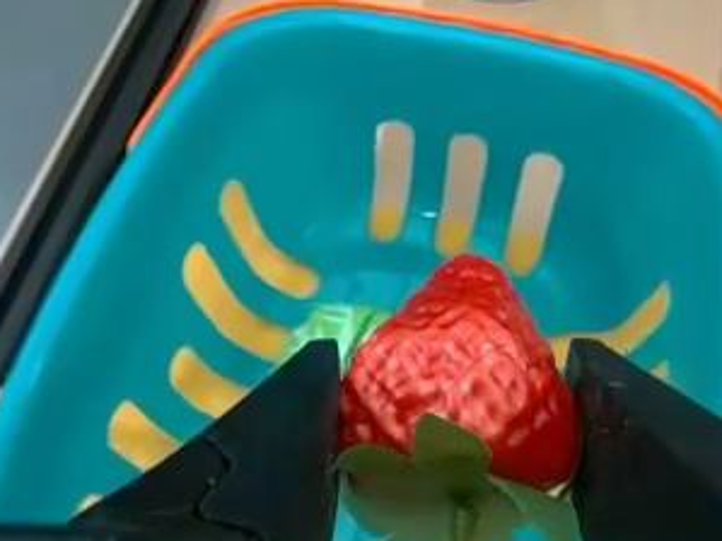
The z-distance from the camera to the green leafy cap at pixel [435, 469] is 91 millimeters.
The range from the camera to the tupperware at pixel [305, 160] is 273 millimeters.
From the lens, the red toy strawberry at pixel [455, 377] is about 92 millimeters away.
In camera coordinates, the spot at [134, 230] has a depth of 204 millimeters.
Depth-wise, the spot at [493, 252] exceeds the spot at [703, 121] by 86 millimeters.
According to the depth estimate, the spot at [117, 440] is 219 millimeters from the camera.
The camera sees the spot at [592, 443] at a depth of 90 millimeters.
